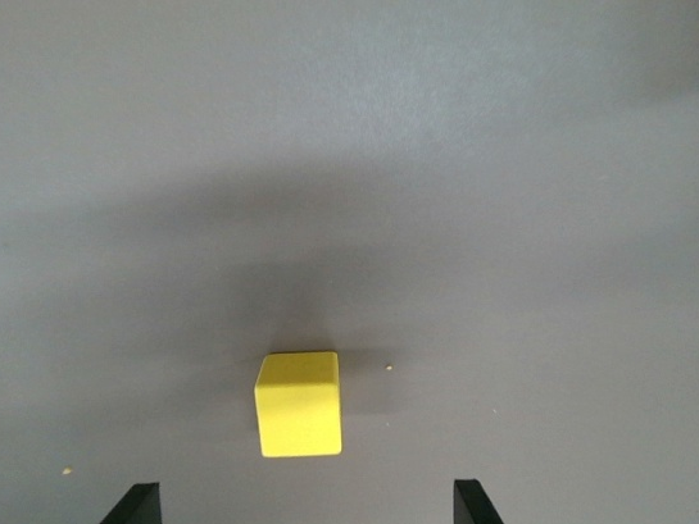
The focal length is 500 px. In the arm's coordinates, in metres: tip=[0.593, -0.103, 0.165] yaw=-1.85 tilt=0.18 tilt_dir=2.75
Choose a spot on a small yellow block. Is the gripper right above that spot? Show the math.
Small yellow block: at (299, 383)
Spot straight below the gripper: (326, 321)
Error right in the picture ≈ -0.014 m
Error up in the picture ≈ -0.023 m
Picture right, in the arm's axes = (cos(yaw), sin(yaw)) = (cos(-1.85), sin(-1.85)) = (-0.276, -0.961)
Picture up, in the arm's axes = (-sin(yaw), cos(yaw)) = (0.961, -0.276)
Move = error right × picture right + error up × picture up = -0.014 × (-0.276, -0.961) + (-0.023) × (0.961, -0.276) = (-0.018, 0.020) m
Target = tip + move = (0.593, -0.103) + (-0.018, 0.020) = (0.575, -0.083) m
Distance to move = √((-0.018)² + 0.020²) = 0.027 m
Lined up (within 0.02 m)? 0.027 ≥ 0.02, so no
